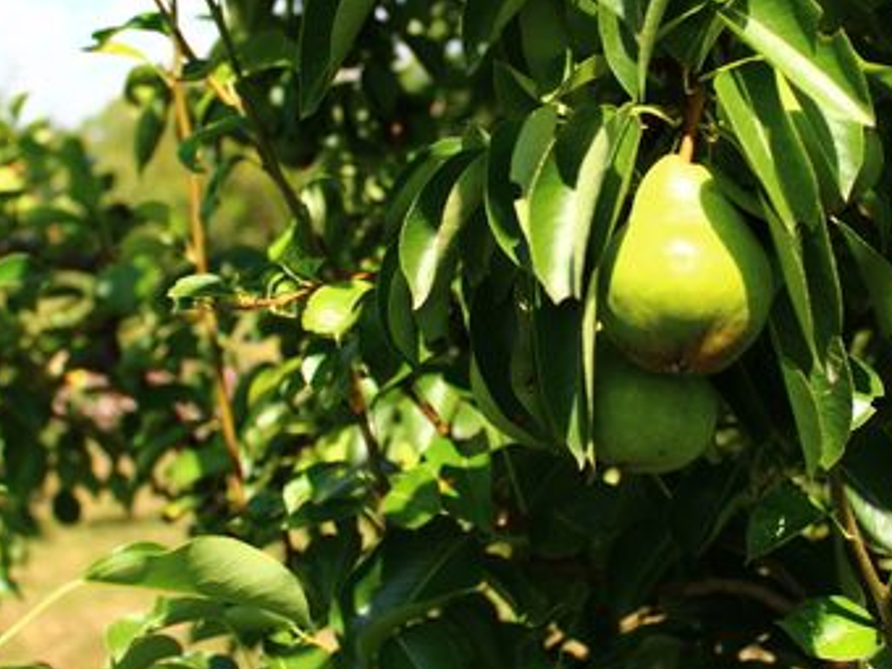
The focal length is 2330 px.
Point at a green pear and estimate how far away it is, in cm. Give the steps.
Position in the image: (683, 274)
Opposite edges: (678, 156), (688, 371)
Apparent size = √((688 − 678)² + (371 − 156)²) = 215 px
Actual size ≈ 7.4 cm
Distance = focal length × actual size ÷ apparent size = 2330 × 7.4 ÷ 215 = 80.2 cm
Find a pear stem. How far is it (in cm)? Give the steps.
Position in the image: (691, 119)
Opposite edges: (686, 158), (696, 82)
Apparent size = √((696 − 686)² + (158 − 82)²) = 77 px
Actual size ≈ 2.8 cm
Distance = focal length × actual size ÷ apparent size = 2330 × 2.8 ÷ 77 = 84.7 cm
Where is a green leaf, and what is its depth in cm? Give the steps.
Position in the image: (208, 575)
Opposite edges: (95, 562), (305, 596)
Apparent size = √((305 − 95)² + (596 − 562)²) = 213 px
Actual size ≈ 7.9 cm
Distance = focal length × actual size ÷ apparent size = 2330 × 7.9 ÷ 213 = 86.4 cm
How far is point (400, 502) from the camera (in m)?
1.013
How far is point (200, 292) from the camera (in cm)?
103.1
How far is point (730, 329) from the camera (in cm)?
80.1
